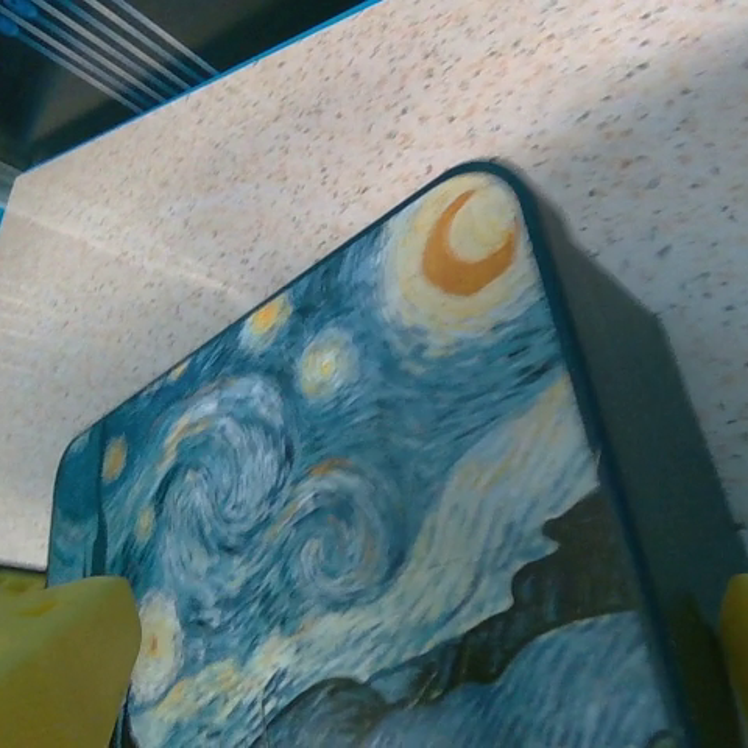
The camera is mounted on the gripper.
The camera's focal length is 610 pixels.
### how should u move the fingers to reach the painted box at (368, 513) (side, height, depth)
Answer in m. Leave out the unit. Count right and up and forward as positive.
[-0.010, 0.007, 0.014]

